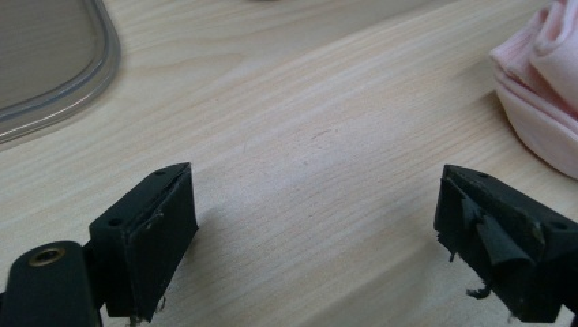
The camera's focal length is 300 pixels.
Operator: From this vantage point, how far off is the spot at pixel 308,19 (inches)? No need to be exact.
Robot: 6 inches.
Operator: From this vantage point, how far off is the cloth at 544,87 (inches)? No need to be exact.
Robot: 4 inches.
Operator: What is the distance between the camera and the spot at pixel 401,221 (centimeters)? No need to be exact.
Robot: 11 centimeters.
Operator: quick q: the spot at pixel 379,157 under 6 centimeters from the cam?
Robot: No.
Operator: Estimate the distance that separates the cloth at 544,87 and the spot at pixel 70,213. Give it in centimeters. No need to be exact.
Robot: 18 centimeters.
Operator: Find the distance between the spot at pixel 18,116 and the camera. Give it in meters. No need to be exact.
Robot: 0.12 meters.
